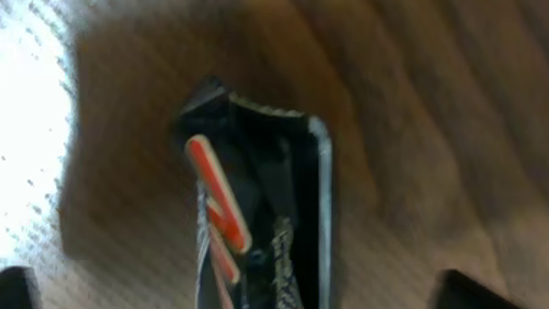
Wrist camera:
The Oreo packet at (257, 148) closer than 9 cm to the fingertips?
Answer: yes
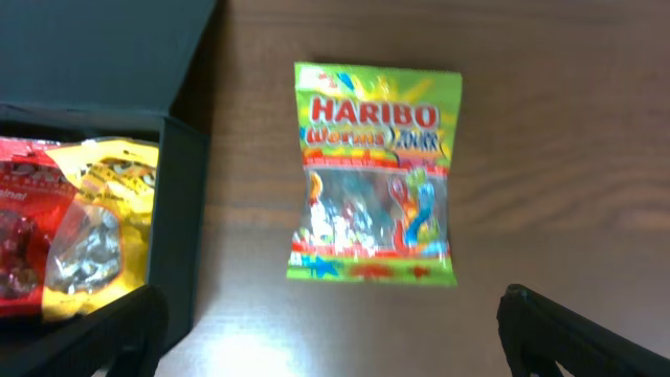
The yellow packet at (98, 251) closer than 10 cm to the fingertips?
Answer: no
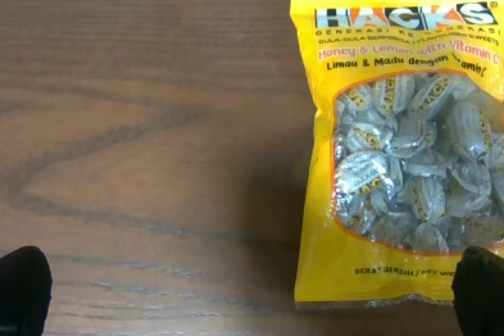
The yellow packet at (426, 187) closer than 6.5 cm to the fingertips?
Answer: no
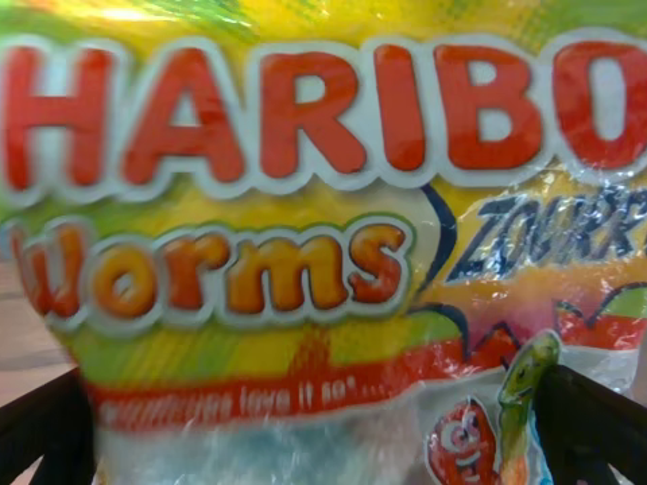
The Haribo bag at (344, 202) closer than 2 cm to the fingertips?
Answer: no
